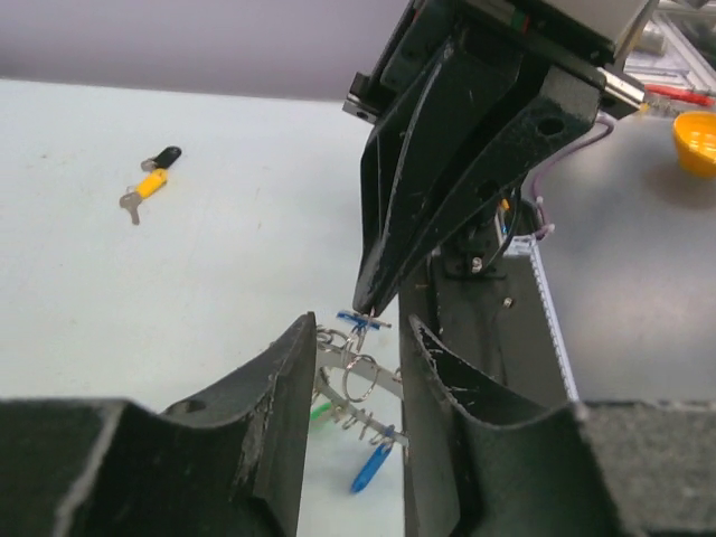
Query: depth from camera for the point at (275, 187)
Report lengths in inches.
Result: 22.2 in.
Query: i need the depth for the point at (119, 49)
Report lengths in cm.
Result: 69.7 cm.
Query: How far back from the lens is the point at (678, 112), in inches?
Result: 28.7 in.
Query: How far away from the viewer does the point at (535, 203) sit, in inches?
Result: 22.6 in.
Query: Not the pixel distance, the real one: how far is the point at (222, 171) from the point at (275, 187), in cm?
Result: 7.8 cm.
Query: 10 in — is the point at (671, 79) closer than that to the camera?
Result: Nope.
